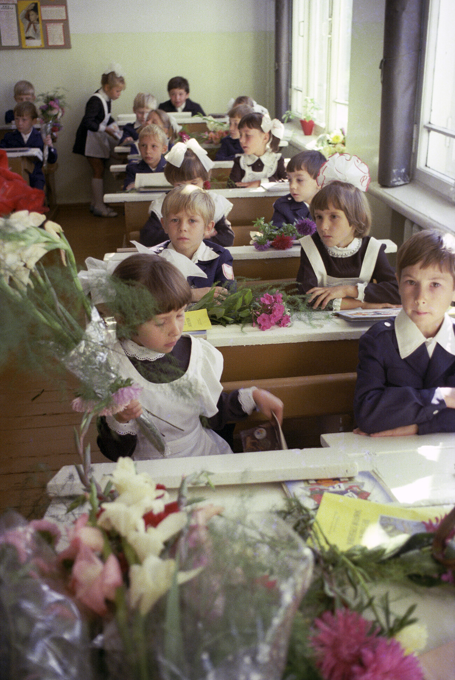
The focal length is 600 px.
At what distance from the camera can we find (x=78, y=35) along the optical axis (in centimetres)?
773

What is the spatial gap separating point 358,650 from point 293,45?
7795 millimetres

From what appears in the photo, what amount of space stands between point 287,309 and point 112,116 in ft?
22.8

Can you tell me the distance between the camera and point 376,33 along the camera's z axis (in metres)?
3.81

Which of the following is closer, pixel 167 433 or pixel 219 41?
pixel 167 433

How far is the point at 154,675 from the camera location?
50cm

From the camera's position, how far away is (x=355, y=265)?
2.45 m

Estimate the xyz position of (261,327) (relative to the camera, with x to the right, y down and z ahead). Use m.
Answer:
(0.11, -0.04, 1.93)

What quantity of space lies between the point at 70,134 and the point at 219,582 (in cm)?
833

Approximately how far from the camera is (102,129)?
7.43 m

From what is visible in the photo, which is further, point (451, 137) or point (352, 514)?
point (451, 137)

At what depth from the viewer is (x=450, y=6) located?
330cm

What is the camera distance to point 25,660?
524 mm

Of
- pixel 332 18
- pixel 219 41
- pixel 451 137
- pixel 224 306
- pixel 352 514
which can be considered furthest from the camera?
pixel 219 41

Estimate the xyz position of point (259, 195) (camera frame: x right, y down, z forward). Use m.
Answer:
(0.21, -0.94, 3.91)

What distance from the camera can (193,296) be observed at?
7.55 ft

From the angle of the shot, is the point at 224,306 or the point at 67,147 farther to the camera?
the point at 67,147

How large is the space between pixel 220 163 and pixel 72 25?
4.11 meters

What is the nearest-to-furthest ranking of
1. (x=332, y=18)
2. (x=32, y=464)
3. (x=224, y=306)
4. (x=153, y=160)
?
(x=224, y=306) < (x=32, y=464) < (x=153, y=160) < (x=332, y=18)

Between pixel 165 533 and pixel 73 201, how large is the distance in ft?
27.1

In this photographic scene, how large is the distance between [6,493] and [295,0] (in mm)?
6887

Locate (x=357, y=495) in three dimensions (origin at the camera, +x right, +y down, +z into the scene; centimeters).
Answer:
(24, 29, 113)

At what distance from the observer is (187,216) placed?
239 cm
